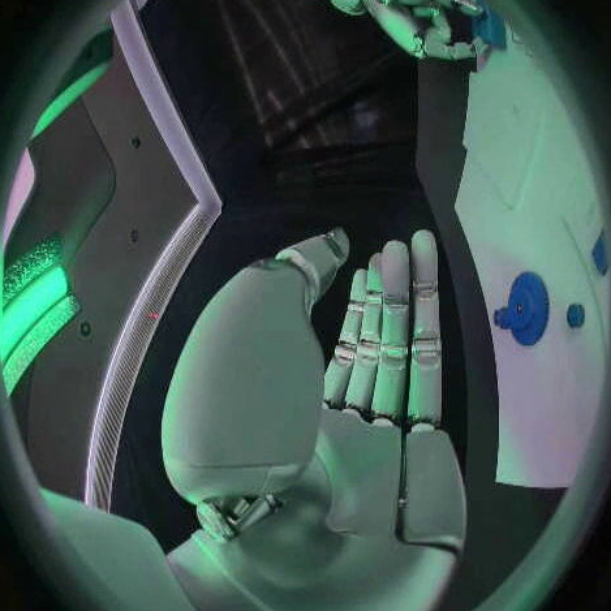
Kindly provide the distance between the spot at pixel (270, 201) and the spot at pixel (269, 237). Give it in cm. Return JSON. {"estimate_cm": 31.5}
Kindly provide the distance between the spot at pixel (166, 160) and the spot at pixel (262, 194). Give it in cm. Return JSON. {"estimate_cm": 84.7}
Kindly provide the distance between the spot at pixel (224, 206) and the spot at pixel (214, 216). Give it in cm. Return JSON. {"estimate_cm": 13.3}
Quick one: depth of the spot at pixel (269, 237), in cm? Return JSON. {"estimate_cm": 101.6}
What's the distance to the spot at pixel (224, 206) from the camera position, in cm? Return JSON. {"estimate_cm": 144.3}
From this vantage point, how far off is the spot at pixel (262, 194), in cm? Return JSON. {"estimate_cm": 124.6}
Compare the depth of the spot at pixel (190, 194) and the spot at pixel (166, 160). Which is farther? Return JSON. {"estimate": "spot at pixel (190, 194)"}
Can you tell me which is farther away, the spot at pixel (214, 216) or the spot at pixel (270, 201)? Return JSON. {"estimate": "spot at pixel (214, 216)"}
